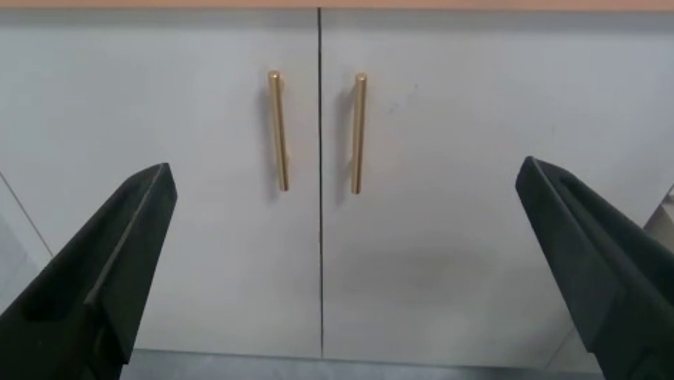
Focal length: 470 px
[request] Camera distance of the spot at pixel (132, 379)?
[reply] Roughly 0.852 metres
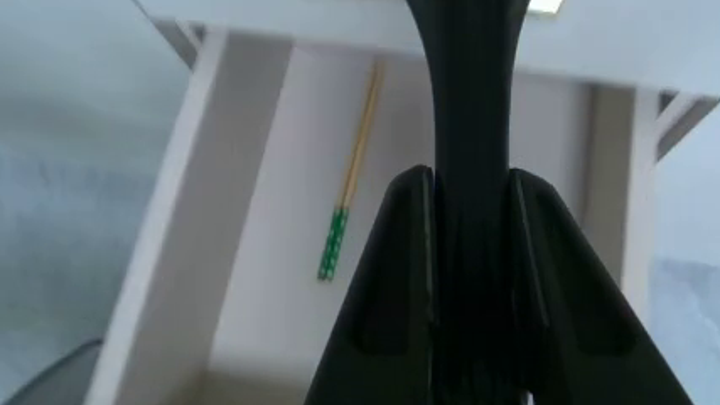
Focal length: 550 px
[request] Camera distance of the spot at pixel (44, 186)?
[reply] Roughly 0.952 metres
